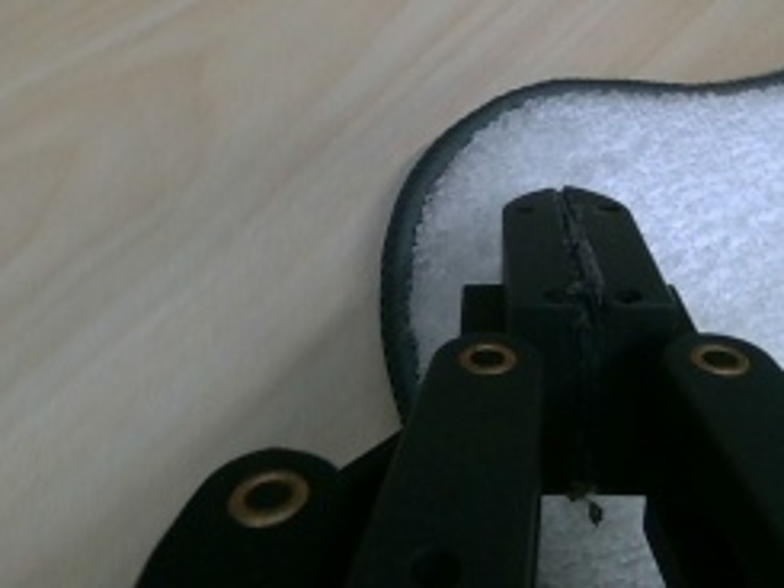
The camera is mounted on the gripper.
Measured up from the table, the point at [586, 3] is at zero millimetres.
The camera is one hundred twenty-six millimetres above the table.
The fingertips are twenty-one millimetres off the table.
